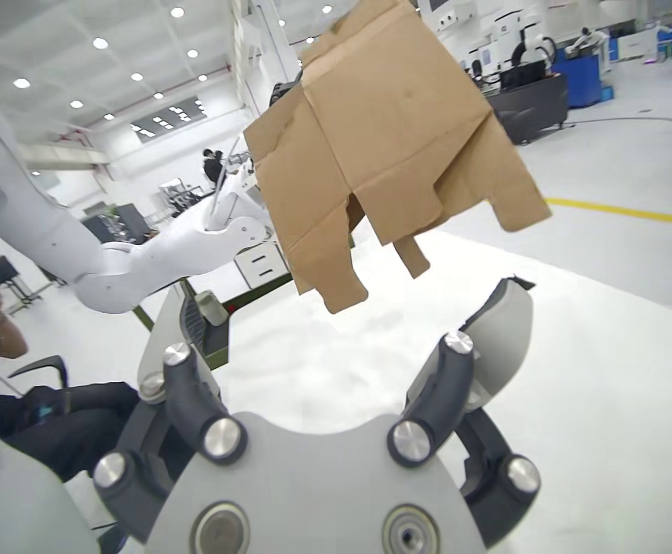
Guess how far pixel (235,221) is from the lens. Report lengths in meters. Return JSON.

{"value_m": 0.349}

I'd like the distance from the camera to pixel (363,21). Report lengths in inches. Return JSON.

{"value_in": 5.9}

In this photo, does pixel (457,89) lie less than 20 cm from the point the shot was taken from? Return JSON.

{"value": true}

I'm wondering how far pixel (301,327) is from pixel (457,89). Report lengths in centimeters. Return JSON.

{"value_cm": 48.8}

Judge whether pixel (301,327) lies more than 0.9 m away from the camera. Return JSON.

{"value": false}

